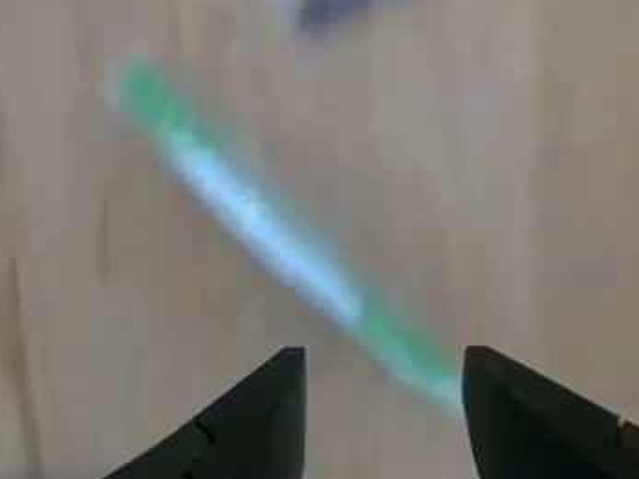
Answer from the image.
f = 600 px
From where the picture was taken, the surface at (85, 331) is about 155 mm away.
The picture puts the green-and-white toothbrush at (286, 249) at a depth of 146 mm.
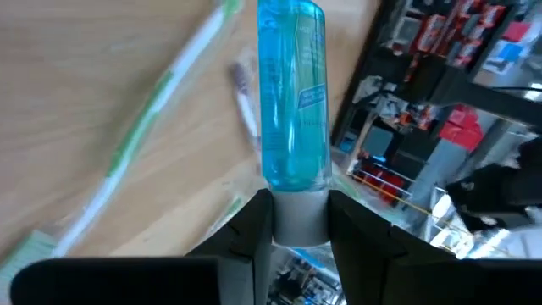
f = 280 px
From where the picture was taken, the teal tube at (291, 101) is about 98 mm away.
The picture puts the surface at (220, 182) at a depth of 261 mm.
